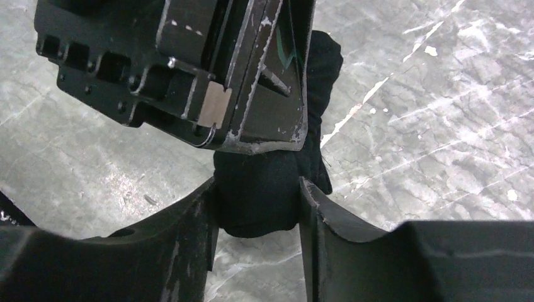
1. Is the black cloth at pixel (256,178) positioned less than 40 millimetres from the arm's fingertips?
Yes
